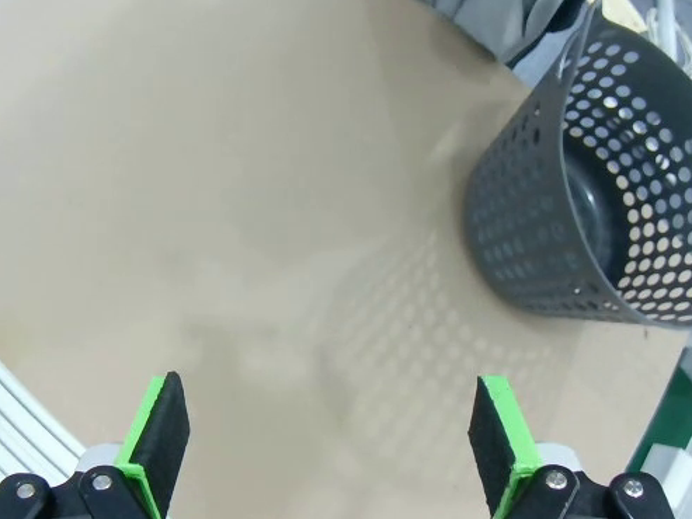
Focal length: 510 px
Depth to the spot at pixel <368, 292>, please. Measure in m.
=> approx. 0.465 m
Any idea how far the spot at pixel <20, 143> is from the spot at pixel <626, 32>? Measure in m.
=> approx. 0.550 m
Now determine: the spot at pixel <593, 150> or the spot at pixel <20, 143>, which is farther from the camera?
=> the spot at pixel <593, 150>
